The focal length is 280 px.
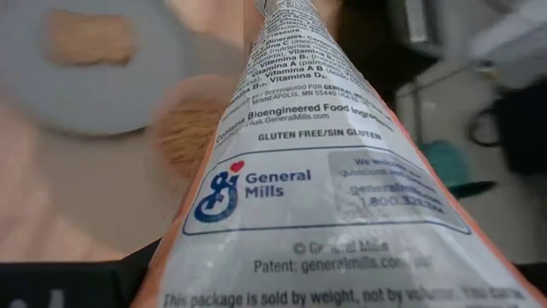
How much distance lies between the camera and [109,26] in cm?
41.8

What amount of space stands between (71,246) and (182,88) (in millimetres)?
242

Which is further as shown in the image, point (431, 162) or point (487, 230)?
point (487, 230)

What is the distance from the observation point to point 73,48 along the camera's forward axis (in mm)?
392

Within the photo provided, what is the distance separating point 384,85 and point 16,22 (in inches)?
23.08

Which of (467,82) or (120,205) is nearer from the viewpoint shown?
(120,205)

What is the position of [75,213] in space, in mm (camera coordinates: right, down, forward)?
(-246, 72, 347)

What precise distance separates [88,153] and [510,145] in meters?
2.73

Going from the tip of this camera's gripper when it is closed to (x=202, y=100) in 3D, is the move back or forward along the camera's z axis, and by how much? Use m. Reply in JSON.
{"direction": "forward", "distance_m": 0.308}

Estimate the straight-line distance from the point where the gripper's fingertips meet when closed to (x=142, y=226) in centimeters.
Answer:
32.7

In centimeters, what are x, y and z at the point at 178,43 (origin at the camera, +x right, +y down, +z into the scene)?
(-15.4, -18.7, 45.8)

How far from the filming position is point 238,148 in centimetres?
6.9

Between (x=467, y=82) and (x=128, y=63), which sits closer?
(x=128, y=63)

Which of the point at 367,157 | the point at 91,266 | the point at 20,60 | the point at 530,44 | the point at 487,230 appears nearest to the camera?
the point at 91,266

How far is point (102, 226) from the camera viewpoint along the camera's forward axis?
1.157ft

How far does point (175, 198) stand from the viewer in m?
0.40

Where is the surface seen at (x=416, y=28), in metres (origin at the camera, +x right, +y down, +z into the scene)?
(0.244, -0.214, 0.463)

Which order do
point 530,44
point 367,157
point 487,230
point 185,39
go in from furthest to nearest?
point 530,44 > point 487,230 > point 185,39 > point 367,157

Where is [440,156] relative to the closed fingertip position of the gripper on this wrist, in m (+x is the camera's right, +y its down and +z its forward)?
(0.240, -0.019, 0.300)

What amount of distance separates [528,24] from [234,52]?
276.1 cm

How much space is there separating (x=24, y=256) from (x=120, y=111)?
208 mm

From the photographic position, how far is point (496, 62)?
8.140ft

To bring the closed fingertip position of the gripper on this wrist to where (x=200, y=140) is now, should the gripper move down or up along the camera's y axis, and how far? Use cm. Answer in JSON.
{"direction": "up", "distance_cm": 4.1}

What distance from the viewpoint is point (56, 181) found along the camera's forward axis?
34.9 cm

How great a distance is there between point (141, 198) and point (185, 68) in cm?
21.7

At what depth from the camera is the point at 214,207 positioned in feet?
0.19

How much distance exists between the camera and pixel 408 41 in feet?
1.46
